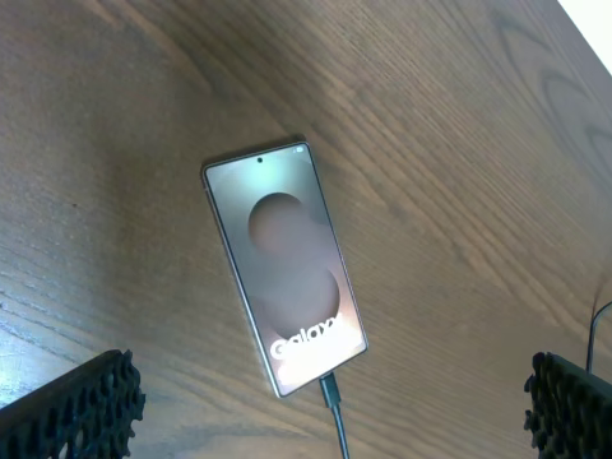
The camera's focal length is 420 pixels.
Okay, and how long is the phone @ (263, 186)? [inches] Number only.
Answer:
6.3
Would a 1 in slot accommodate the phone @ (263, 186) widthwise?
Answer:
No.
